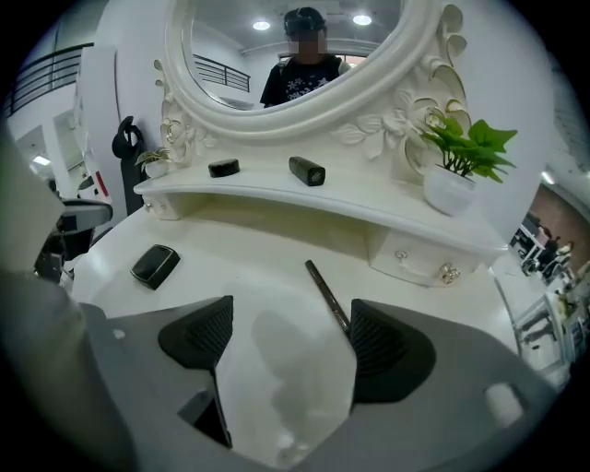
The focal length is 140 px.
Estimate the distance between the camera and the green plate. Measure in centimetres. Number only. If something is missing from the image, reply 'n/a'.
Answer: n/a
